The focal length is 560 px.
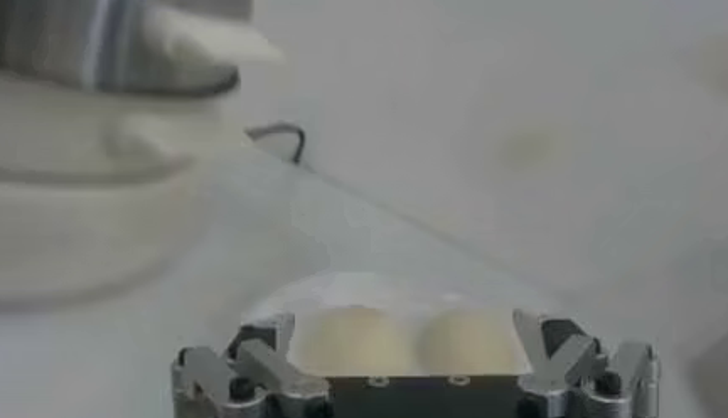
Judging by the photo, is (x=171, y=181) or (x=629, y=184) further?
(x=629, y=184)

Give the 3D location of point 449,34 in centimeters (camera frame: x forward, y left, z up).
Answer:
(63.0, -9.7, 19.9)

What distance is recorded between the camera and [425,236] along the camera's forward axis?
696 millimetres

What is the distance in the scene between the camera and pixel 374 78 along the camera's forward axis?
2.205 ft

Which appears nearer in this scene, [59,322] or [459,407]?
[459,407]

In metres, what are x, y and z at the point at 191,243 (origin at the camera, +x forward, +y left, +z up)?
(0.482, 0.147, -0.029)

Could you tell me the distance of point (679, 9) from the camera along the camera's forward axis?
1.805 ft

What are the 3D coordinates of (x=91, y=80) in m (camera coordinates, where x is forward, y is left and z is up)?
(0.290, 0.141, 0.067)

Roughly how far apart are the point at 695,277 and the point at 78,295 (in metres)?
0.615

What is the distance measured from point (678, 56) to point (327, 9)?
39.3 cm

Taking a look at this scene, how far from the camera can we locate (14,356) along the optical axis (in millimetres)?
317

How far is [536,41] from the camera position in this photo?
1.975ft

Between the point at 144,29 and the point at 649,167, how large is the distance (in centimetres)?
53.1

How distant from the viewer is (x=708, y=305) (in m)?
0.625

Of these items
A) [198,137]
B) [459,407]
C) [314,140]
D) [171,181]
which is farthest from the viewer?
[314,140]

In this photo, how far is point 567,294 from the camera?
674 millimetres

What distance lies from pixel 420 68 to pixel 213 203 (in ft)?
0.930

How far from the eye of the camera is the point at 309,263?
0.528 meters

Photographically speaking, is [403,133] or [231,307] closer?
[231,307]

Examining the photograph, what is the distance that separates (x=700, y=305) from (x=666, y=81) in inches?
10.22

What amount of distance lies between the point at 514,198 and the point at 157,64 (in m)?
0.462

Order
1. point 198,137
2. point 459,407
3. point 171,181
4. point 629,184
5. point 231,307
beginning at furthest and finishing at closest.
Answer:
1. point 629,184
2. point 231,307
3. point 171,181
4. point 198,137
5. point 459,407

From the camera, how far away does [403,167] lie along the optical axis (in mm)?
693
